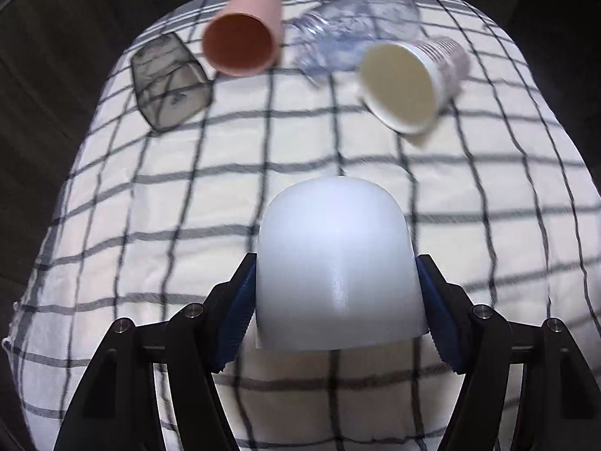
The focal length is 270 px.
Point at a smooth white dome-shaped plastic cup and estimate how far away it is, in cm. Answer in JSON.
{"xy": [334, 261], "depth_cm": 8.2}
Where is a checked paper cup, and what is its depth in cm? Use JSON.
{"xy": [407, 86], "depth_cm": 17.6}
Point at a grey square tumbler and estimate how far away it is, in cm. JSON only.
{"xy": [170, 86], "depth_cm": 22.8}
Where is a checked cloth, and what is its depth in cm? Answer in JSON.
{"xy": [166, 199], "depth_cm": 17.8}
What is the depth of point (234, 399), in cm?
12.0
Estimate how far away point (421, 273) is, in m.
0.09
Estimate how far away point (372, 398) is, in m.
0.13
